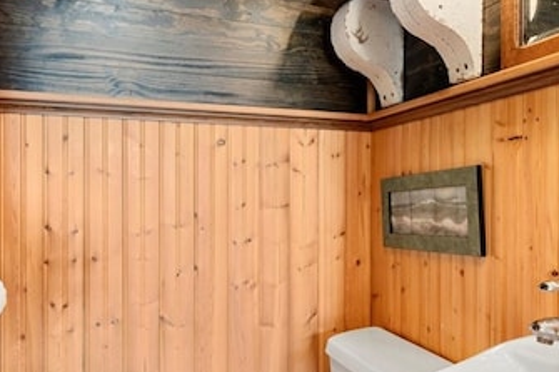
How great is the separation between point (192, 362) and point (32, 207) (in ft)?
2.13

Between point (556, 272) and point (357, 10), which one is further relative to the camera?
point (357, 10)

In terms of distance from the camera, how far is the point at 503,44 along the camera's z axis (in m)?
1.19

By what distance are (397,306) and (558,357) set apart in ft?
2.30

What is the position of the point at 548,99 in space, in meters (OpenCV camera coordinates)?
(0.57, -0.18, 1.05)

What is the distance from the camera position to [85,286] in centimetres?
151

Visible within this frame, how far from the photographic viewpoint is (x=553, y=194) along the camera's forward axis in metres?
1.03

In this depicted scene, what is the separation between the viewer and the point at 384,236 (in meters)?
1.65

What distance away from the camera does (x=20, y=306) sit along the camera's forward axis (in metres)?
1.47

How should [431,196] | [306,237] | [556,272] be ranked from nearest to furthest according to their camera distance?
[556,272] < [431,196] < [306,237]

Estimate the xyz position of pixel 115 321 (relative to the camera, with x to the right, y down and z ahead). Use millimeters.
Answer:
(-476, 400, 1533)

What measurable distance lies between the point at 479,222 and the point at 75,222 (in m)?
1.11

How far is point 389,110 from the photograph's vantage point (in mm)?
1608

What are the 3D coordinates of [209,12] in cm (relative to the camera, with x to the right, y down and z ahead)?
(-21, -54, 166)

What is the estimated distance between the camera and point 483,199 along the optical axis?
4.01ft

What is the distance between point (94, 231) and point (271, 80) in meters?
0.72

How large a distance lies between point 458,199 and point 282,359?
795 millimetres

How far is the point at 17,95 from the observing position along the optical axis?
1.46m

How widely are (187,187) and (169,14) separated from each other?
537 millimetres

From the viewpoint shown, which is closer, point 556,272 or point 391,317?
point 556,272

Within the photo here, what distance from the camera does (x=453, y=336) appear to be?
4.35 ft

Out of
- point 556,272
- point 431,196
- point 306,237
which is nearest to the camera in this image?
point 556,272
